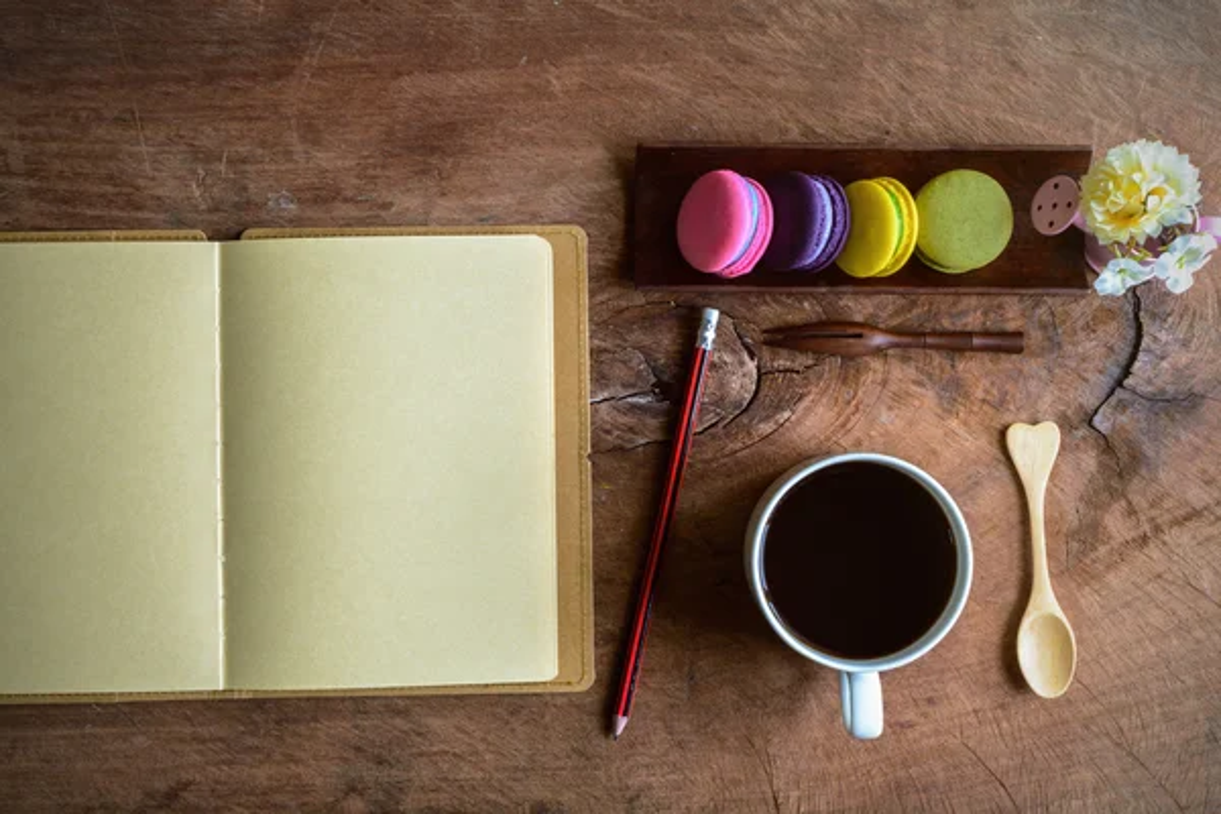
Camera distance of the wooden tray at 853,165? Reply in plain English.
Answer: The picture puts the wooden tray at 853,165 at a depth of 58.8 centimetres.
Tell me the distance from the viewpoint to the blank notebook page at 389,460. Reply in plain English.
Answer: The distance from the camera to the blank notebook page at 389,460 comes out to 58.3 centimetres.
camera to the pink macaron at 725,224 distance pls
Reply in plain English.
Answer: From where the picture was taken, the pink macaron at 725,224 is about 55.5 centimetres away.
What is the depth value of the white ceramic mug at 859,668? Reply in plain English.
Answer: Along the camera's viewing axis, the white ceramic mug at 859,668 is 53.3 centimetres out.
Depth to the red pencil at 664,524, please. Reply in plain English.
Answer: From where the picture was taken, the red pencil at 664,524 is about 58.5 centimetres away.
